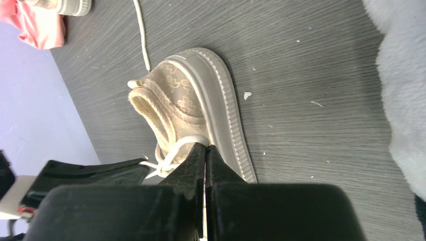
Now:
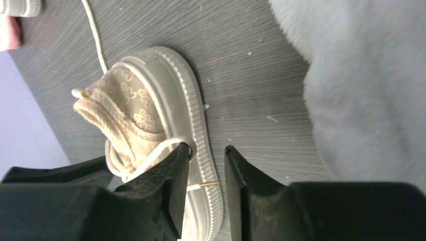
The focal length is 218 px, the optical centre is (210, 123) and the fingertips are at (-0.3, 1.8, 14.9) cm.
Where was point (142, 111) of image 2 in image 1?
[185, 97]
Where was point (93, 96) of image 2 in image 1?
[145, 84]
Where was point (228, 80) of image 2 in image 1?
[274, 67]
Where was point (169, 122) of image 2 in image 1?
[208, 109]
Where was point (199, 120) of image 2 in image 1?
[233, 108]
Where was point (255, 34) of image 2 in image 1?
[305, 22]
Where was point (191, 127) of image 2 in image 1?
[227, 114]
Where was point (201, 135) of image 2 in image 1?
[236, 123]
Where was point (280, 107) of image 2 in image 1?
[325, 92]
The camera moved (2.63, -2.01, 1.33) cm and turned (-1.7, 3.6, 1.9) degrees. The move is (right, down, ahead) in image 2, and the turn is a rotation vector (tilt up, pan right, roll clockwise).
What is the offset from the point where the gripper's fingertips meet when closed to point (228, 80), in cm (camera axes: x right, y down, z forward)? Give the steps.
Match in image 1: (274, 67)
Lens distortion: small
With the camera's turn undone = (274, 67) rotated by (1.7, -3.6, -1.9) degrees = (258, 59)
Shift in x = 258 - 228 = 30 px
Pixels from centre = 258 - 210 = 48 px
Depth = (focal length * move right - pixels from centre * move ahead) / shift = (218 * 2.63 - 48 * 1.33) / 30 = (573.34 - 63.84) / 30 = 509.5 / 30 = 17.0 cm
Right of the camera = (x - centre x) * depth / focal length = (228 - 210) * 17.0 / 218 = 1.4 cm
Down from the camera = (y - centre y) * depth / focal length = (80 - 123) * 17.0 / 218 = -3.4 cm
Offset = (right, down, depth) - fingertips = (1.4, -3.4, 17.0) - (-0.3, 1.8, 14.9) = (1.7, -5.2, 2.1) cm
Between the fingers? no
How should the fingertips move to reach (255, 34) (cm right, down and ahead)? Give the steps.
Match in image 1: (305, 22)
Lens distortion: small
With the camera's turn undone = (305, 22) rotated by (1.7, -3.6, -1.9) degrees = (287, 14)
Shift in x = 287 - 255 = 32 px
Pixels from centre = 287 - 210 = 77 px
Depth = (focal length * move right - pixels from centre * move ahead) / shift = (218 * 2.63 - 77 * 1.33) / 32 = (573.34 - 102.41) / 32 = 470.93 / 32 = 14.7 cm
Right of the camera = (x - centre x) * depth / focal length = (255 - 210) * 14.7 / 218 = 3.0 cm
Down from the camera = (y - centre y) * depth / focal length = (34 - 123) * 14.7 / 218 = -6.0 cm
Offset = (right, down, depth) - fingertips = (3.0, -6.0, 14.7) - (-0.3, 1.8, 14.9) = (3.3, -7.8, -0.2) cm
Between the fingers? no
